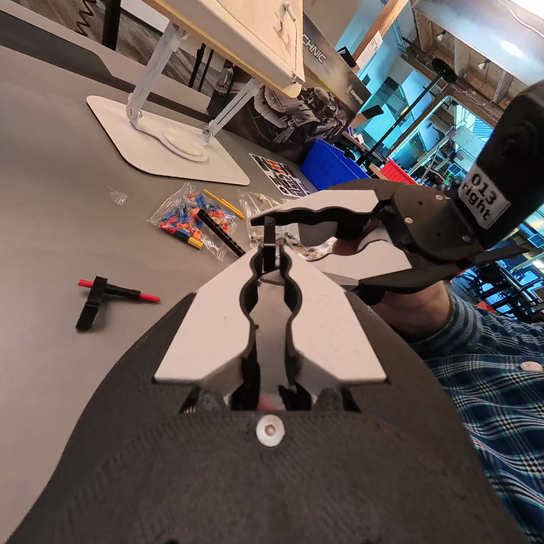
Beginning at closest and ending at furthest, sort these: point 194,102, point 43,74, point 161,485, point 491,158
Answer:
point 161,485 < point 491,158 < point 43,74 < point 194,102

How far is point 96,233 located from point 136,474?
222 millimetres

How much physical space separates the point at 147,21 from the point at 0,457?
5245mm

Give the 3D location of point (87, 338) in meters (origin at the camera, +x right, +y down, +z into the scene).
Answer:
(-0.125, 0.045, 0.155)

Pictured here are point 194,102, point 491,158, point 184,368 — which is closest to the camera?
point 184,368

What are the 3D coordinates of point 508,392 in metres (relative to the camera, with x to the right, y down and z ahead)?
(0.190, 0.097, 0.183)

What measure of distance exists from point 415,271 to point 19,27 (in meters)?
0.613

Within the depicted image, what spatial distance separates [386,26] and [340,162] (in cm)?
462.7

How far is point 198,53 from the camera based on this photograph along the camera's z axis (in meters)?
1.635

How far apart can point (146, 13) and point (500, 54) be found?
4838 millimetres

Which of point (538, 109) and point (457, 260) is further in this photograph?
point (457, 260)

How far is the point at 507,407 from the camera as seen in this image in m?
0.172

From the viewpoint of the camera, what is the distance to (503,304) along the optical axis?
4.321 m

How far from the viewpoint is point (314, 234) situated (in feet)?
0.680

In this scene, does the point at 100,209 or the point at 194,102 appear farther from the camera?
the point at 194,102

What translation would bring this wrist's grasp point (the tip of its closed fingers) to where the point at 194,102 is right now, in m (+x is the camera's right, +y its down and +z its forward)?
(-0.190, -0.398, 0.407)

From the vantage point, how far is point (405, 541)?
1.43 inches

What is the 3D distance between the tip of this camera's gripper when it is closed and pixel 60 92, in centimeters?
37.8

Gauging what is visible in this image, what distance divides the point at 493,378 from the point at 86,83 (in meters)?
0.619

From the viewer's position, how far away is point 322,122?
26.04 inches

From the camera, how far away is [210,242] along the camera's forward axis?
28.0 centimetres

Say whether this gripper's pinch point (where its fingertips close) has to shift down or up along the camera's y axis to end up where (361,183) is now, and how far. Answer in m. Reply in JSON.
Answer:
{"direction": "up", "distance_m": 0.057}

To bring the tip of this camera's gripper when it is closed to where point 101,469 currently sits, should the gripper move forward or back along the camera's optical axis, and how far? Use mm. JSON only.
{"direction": "back", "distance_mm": 108}

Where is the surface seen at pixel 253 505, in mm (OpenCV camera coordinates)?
(-3, 41, 40)

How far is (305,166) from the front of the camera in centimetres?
71.1

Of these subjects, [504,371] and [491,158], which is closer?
[491,158]

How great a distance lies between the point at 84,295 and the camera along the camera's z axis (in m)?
0.170
